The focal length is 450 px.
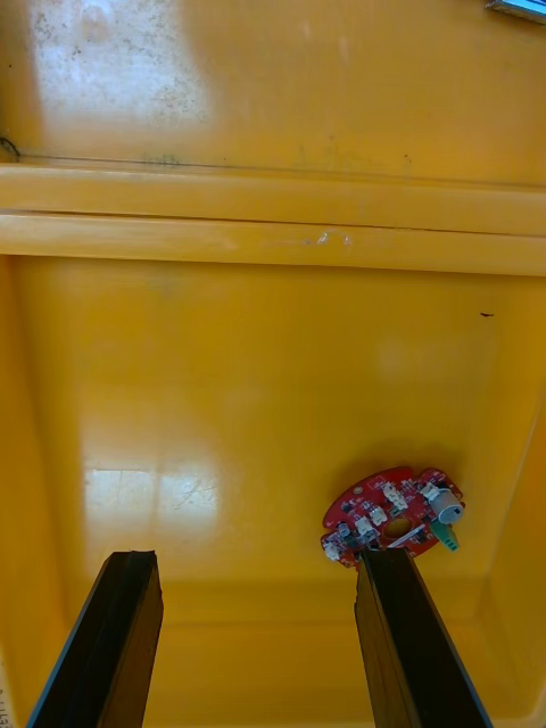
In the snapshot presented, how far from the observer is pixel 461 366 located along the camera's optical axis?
0.849 feet

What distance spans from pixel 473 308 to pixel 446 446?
8.9 centimetres

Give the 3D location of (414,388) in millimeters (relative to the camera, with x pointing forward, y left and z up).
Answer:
(262, -89, -21)

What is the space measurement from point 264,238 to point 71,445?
0.181 meters

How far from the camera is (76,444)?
265mm

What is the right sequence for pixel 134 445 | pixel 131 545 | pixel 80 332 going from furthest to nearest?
1. pixel 131 545
2. pixel 134 445
3. pixel 80 332

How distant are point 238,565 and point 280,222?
24.0 centimetres

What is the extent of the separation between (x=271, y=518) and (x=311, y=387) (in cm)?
9.6

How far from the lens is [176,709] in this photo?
0.924ft

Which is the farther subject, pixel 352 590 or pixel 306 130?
pixel 352 590

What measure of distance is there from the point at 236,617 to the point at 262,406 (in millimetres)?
171

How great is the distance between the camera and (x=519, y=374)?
26.3cm

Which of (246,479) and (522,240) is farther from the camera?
(246,479)

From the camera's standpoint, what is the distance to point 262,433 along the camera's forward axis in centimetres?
26.8

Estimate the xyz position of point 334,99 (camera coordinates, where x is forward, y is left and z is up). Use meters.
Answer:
(0.207, -0.034, 0.118)

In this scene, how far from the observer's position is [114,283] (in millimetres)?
232

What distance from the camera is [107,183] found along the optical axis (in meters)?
0.157

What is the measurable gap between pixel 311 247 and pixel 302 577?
242mm

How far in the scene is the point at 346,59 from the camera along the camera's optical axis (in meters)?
0.202

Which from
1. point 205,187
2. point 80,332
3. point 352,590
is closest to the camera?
point 205,187

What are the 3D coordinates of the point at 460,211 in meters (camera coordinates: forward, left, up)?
(0.164, -0.073, 0.053)

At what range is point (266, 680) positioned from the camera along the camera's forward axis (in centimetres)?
29.5

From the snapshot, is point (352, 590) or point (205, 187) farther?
point (352, 590)
